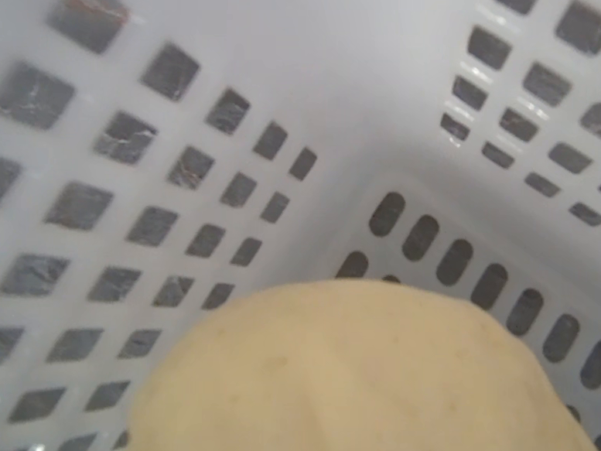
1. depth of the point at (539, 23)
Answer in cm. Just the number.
6
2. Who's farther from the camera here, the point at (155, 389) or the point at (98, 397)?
point at (98, 397)
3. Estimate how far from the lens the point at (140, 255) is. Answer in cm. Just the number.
9
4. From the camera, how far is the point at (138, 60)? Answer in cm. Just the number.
7
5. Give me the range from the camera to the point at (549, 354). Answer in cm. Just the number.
11
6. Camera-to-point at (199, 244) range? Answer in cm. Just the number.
10
